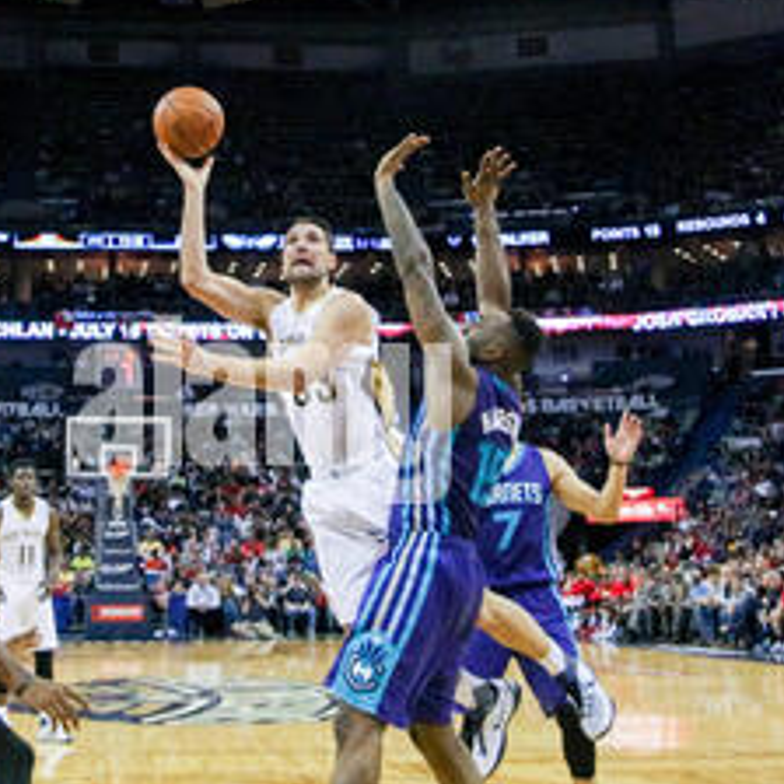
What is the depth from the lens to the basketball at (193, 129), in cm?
503.5
